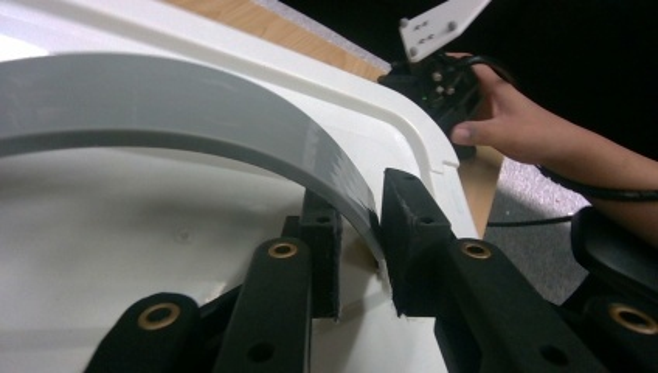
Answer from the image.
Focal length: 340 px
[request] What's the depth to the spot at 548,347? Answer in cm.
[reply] 5.0
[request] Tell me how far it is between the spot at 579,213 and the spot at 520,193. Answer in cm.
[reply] 101.6
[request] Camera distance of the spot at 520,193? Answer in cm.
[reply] 127.7
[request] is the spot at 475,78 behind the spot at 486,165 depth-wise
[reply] No.
